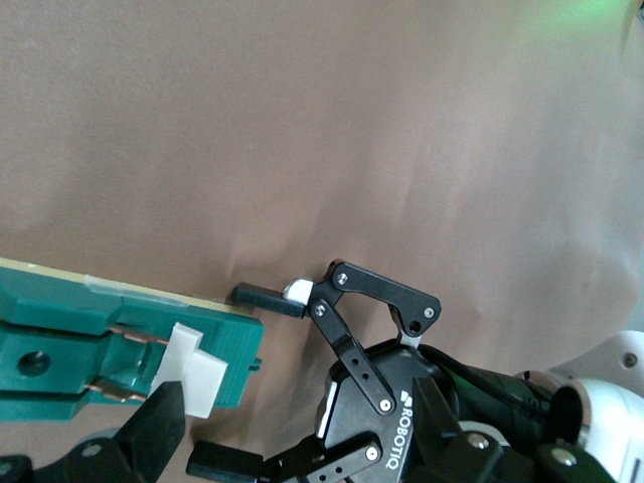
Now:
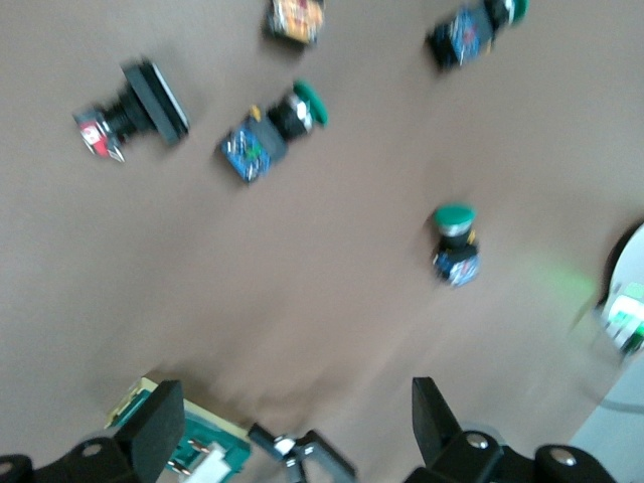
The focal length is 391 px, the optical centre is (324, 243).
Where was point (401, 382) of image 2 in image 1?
[446, 172]
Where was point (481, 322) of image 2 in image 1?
[517, 53]
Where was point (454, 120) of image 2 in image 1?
out of view
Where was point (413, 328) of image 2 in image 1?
[431, 73]
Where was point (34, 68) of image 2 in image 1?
out of view
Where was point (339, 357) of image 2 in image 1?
[340, 142]
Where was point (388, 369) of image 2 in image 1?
[421, 153]
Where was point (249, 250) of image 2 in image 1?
out of view
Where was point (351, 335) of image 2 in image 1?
[344, 98]
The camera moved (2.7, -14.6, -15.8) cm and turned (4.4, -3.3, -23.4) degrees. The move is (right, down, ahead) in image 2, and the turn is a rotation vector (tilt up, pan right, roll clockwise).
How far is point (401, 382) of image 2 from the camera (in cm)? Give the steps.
Match in image 1: (446, 172)
Lens distortion: small
Corrected for the turn = (446, 172) rotated by (-4.4, 3.3, 23.4) degrees = (482, 260)
Shift in y = 260 - 382 = -122 px
Pixels from centre = 260 - 243 = 17 px
Depth = (focal length * move down - pixels from centre * move ahead) / shift = (391 * (-14.6) - 17 * (-15.8)) / (-122) = (-5708.6 - (-268.6)) / (-122) = -5440 / (-122) = 44.6 cm
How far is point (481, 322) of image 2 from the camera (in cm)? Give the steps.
Match in image 1: (517, 53)
Lens distortion: small
Corrected for the turn = (517, 53) rotated by (-4.4, 3.3, 23.4) degrees = (595, 178)
Shift in y = 178 - 322 = -144 px
Pixels from centre = 178 - 243 = -65 px
Depth = (focal length * move down - pixels from centre * move ahead) / shift = (391 * (-14.6) - (-65) * (-15.8)) / (-144) = (-5708.6 - 1027) / (-144) = -6735.6 / (-144) = 46.8 cm
